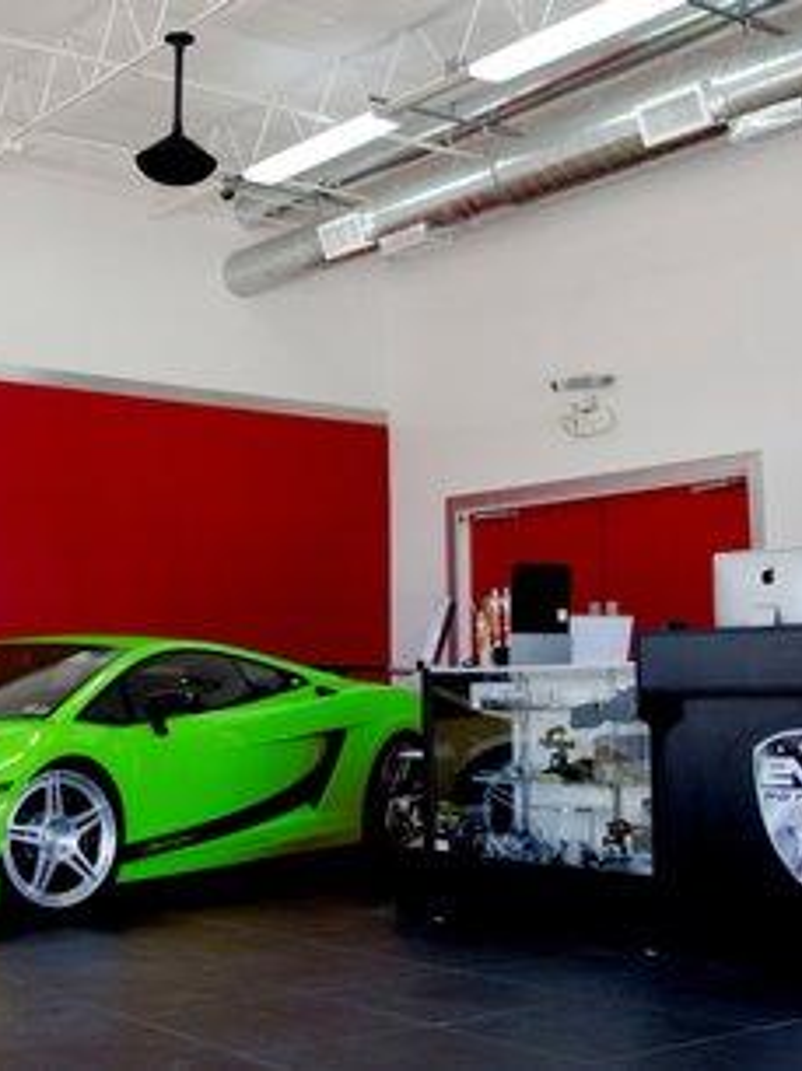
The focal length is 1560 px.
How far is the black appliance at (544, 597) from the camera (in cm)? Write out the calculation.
Endpoints: (541, 561), (541, 633)
Actual size: about 26.2 cm
Apparent size = 633 - 561 = 72 px
Depth = focal length * actual size / apparent size = 1560 * 26.2 / 72 = 567.7 cm
